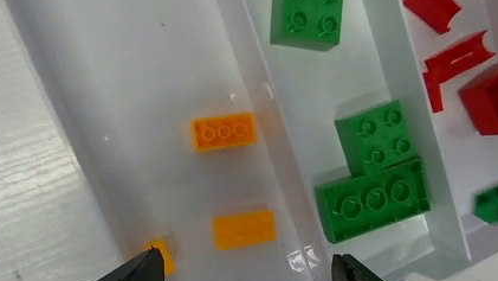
**the small orange brick at column 220, row 132 how wide
Answer in cm. Leave out the unit.**
1.5

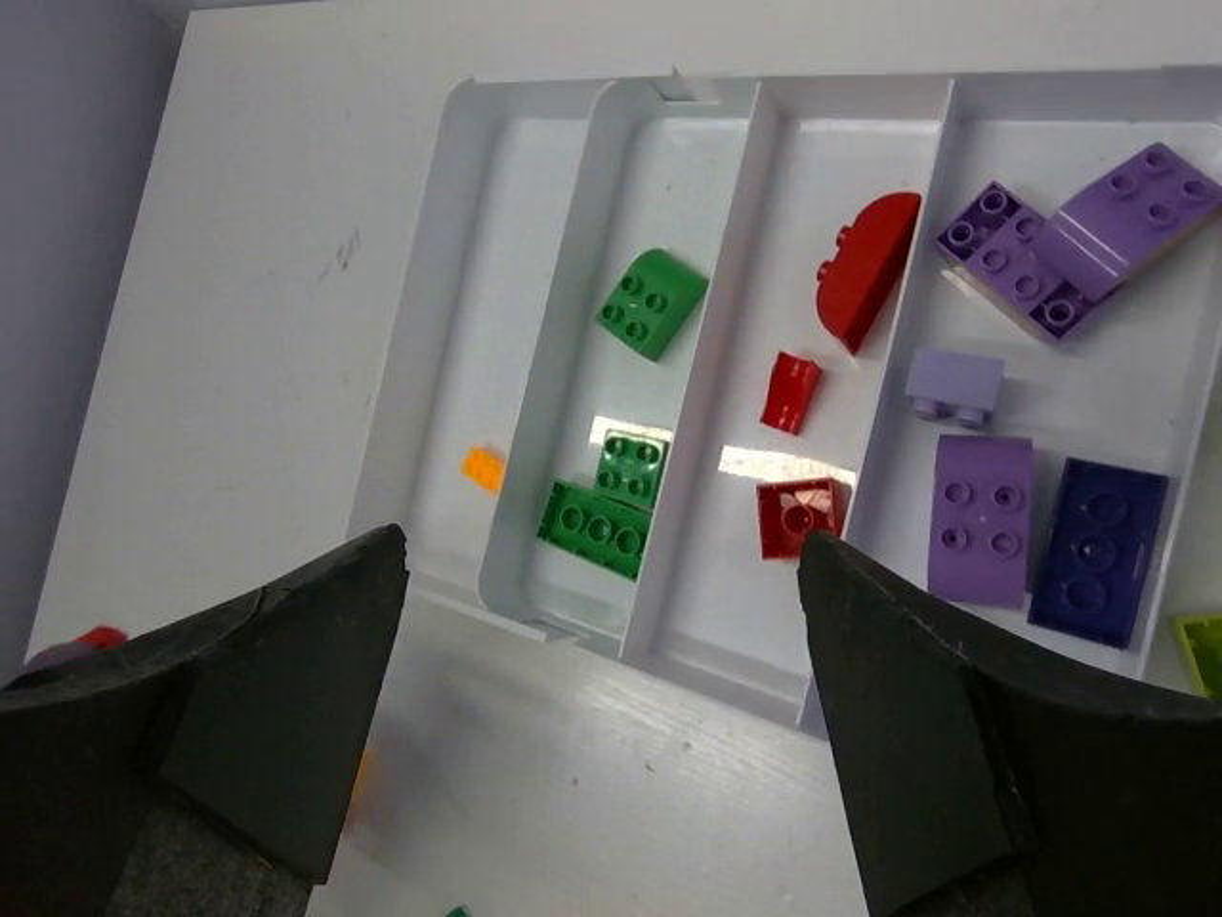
**the green brick at column 659, row 291 how wide
Answer in cm. Leave out the unit.**
3.7

